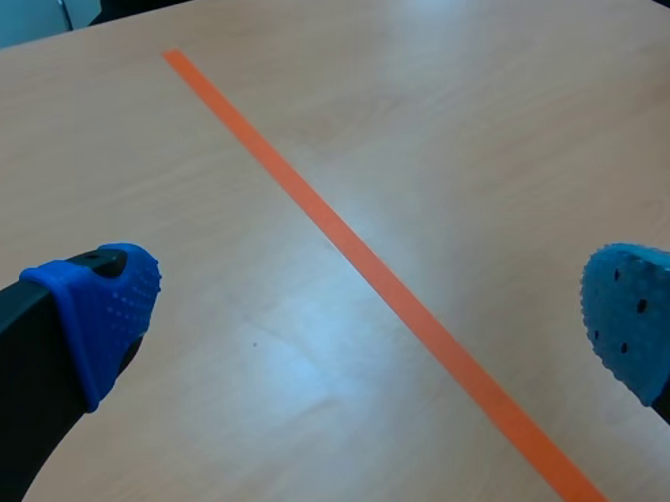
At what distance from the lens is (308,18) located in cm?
58.1

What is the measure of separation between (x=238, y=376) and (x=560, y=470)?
0.626ft

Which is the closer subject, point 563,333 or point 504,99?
point 563,333

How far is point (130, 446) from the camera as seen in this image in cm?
29.5

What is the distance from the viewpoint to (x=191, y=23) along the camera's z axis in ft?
1.85

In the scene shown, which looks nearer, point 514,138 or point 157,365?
point 157,365

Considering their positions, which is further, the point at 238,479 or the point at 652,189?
the point at 652,189

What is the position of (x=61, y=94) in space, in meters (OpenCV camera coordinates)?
(-0.249, -0.143, 0.481)

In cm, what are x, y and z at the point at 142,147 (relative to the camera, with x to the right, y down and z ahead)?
(-16.1, -8.6, 44.2)

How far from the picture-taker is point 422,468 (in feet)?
0.97

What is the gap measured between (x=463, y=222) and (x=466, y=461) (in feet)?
0.59

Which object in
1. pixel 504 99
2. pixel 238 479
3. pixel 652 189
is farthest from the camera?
pixel 504 99

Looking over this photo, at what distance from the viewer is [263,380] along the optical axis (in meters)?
0.32

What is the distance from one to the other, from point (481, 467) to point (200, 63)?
0.43 metres

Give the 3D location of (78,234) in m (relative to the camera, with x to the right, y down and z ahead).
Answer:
(-0.186, -0.012, 0.383)

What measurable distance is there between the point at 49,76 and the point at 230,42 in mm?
176

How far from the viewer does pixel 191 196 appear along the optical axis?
411mm

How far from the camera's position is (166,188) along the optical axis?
0.41 metres

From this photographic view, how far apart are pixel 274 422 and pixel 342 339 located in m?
0.07

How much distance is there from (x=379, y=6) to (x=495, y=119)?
0.22 m

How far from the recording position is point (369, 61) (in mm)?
535

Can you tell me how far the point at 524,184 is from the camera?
0.44 metres

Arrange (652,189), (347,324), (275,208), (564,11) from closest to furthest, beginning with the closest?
(347,324)
(275,208)
(652,189)
(564,11)
